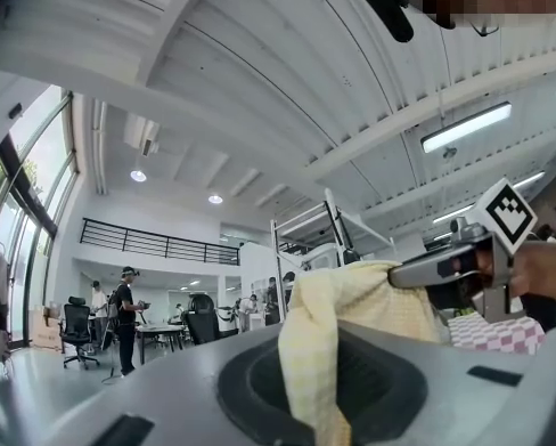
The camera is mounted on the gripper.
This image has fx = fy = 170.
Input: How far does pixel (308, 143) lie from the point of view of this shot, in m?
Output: 1.84
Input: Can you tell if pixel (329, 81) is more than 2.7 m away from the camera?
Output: no
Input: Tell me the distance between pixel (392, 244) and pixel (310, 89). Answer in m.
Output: 2.26
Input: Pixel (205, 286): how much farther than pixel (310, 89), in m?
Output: 6.20
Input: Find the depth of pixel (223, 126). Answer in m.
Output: 1.40
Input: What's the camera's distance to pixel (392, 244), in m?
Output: 2.16
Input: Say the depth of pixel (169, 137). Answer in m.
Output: 4.79
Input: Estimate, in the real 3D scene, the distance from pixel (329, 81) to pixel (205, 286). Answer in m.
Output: 8.40
